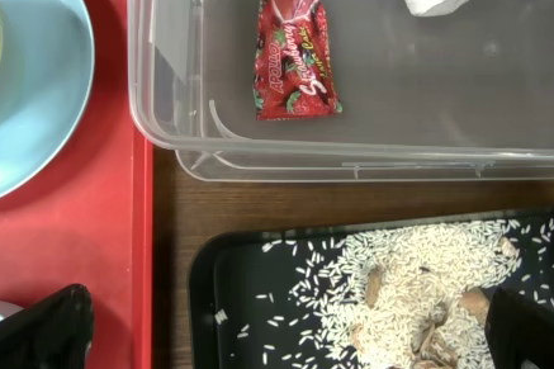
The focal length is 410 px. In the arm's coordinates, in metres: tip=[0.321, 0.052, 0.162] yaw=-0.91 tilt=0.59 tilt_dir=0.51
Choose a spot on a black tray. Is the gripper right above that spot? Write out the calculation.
Black tray: at (204, 283)
Where the gripper would land: (263, 249)
Offset right in the picture ≈ -0.036 m
Offset up in the picture ≈ -0.020 m
Picture right, in the arm's axes = (cos(yaw), sin(yaw)) = (cos(-0.91), sin(-0.91)) = (0.614, -0.790)
Picture up, in the arm's axes = (-sin(yaw), cos(yaw)) = (0.790, 0.614)
Move = offset right × picture right + offset up × picture up = -0.036 × (0.614, -0.790) + (-0.020) × (0.790, 0.614) = (-0.038, 0.016) m
New position = tip + move = (0.321, 0.052) + (-0.038, 0.016) = (0.283, 0.068) m
Distance to move = √((-0.038)² + 0.016²) = 0.041 m
Lined up (within 0.02 m)? 0.041 ≥ 0.02, so no
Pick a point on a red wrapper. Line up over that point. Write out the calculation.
Red wrapper: at (296, 45)
Where the gripper would land: (263, 249)
Offset right in the picture ≈ 0.018 m
Offset up in the picture ≈ 0.131 m
Picture right, in the arm's axes = (cos(yaw), sin(yaw)) = (cos(-0.91), sin(-0.91)) = (0.614, -0.790)
Picture up, in the arm's axes = (-sin(yaw), cos(yaw)) = (0.790, 0.614)
Move = offset right × picture right + offset up × picture up = 0.018 × (0.614, -0.790) + 0.131 × (0.790, 0.614) = (0.115, 0.066) m
New position = tip + move = (0.321, 0.052) + (0.115, 0.066) = (0.436, 0.118) m
Distance to move = √(0.115² + 0.066²) = 0.133 m
Lined up before moving (within 0.02 m)? 0.133 ≥ 0.02, so no
